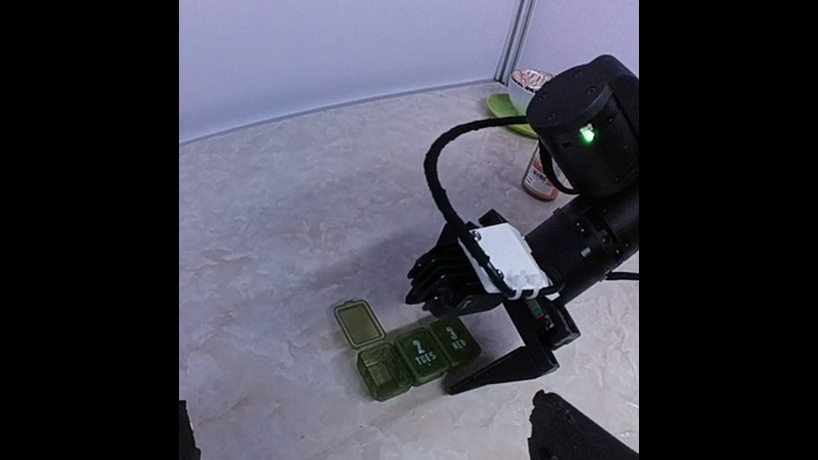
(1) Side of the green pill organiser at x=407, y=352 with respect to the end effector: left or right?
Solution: right
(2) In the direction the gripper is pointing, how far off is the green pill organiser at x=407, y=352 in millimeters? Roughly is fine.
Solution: 145
